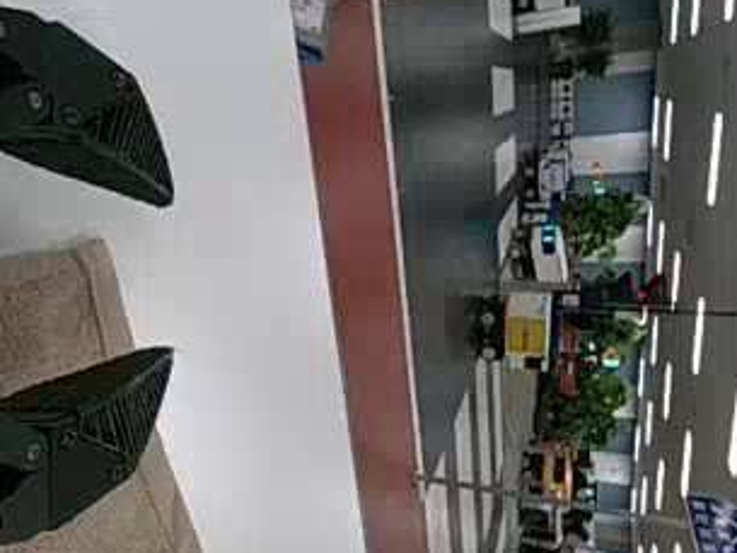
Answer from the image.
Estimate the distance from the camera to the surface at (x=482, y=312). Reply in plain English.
Roughly 5.64 metres.
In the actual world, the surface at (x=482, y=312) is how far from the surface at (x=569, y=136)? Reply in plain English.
Roughly 10.05 metres.
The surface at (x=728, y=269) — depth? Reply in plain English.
The depth is 6.51 metres.
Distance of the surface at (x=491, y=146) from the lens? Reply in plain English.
It's about 6.01 metres away.
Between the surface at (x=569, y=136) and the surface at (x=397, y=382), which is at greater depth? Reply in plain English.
The surface at (x=569, y=136) is further.
